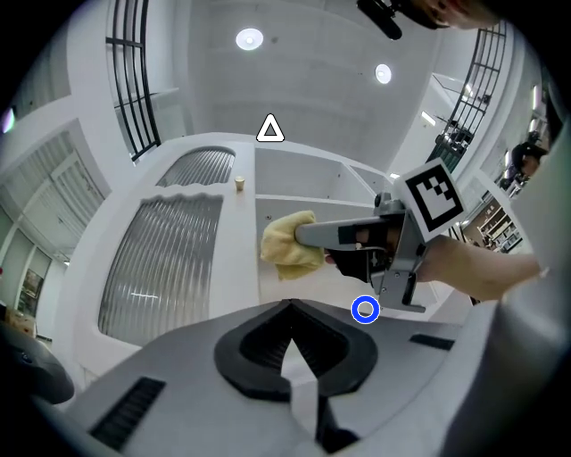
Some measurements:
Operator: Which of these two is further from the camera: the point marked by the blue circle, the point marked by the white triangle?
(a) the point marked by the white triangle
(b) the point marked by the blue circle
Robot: a
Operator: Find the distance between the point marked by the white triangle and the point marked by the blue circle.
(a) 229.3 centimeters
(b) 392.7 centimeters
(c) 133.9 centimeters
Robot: b
